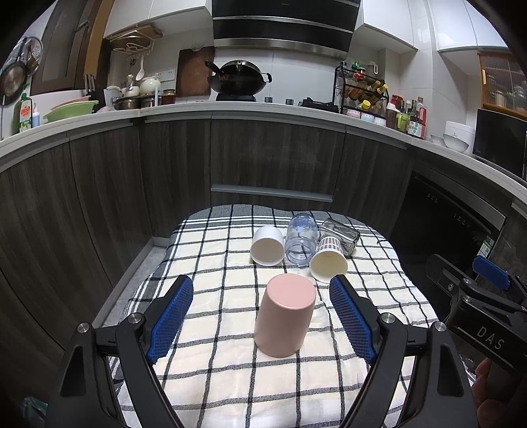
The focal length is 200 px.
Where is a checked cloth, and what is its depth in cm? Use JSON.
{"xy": [211, 368], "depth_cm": 21.0}
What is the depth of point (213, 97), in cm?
117.2
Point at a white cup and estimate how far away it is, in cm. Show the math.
Position in the image: (267, 245)
Edge pixels: (267, 225), (267, 266)
Apparent span = 266 - 225 = 41 px
Actual span ≈ 8.4 cm
Depth = focal length · actual span / apparent span = 200 · 8.4 / 41 = 41.0 cm
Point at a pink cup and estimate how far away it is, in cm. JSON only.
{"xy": [285, 316], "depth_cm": 19.9}
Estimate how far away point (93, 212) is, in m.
0.579
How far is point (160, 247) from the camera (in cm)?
115.5
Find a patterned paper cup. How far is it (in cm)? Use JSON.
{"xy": [329, 261], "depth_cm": 36.3}
